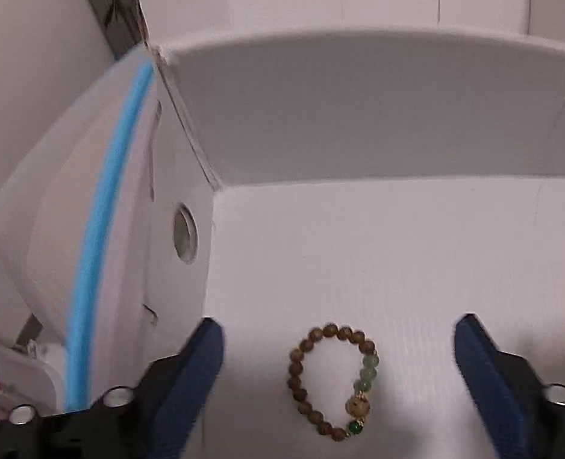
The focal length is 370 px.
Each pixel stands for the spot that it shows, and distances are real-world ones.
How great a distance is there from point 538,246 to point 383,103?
148 mm

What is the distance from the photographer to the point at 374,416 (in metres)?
0.182

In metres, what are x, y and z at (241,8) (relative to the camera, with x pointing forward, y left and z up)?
(0.341, 0.051, 0.232)

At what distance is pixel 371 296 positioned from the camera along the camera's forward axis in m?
0.215

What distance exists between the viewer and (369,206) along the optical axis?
0.797ft

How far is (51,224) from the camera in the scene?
278 mm

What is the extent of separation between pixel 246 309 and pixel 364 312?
0.233ft

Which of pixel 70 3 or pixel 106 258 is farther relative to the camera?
pixel 70 3

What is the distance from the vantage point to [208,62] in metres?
0.169

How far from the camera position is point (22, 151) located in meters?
0.640

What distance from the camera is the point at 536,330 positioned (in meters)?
0.187

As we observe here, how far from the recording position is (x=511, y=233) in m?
0.220

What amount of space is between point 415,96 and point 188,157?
0.135 metres

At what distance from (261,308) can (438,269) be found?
113 millimetres

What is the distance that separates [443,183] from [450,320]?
0.327 feet

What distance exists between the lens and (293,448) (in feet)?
0.590

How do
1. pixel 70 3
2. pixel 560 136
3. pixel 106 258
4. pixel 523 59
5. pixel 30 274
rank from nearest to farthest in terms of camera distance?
pixel 106 258, pixel 523 59, pixel 560 136, pixel 30 274, pixel 70 3

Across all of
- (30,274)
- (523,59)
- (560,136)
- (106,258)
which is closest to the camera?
(106,258)

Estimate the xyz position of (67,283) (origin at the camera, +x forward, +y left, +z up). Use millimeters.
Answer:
(255, 172, -41)

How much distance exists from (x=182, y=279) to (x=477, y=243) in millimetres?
186

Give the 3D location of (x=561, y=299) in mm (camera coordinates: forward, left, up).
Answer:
(192, -183, -48)

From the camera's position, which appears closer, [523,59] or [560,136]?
[523,59]

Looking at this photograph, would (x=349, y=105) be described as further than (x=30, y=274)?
No
